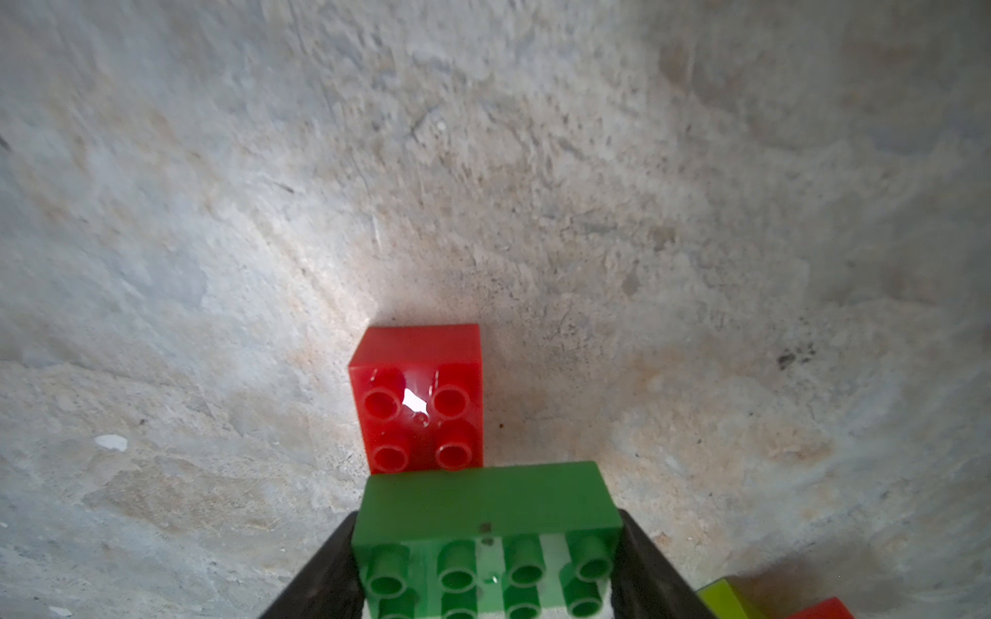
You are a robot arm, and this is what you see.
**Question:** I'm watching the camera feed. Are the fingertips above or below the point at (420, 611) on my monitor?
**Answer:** Above.

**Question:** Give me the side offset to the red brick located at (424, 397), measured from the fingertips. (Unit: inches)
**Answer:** Left 0.6 inches.

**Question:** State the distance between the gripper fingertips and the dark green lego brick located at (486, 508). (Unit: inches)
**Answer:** 0.6 inches.

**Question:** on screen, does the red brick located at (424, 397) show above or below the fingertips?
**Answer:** Above.

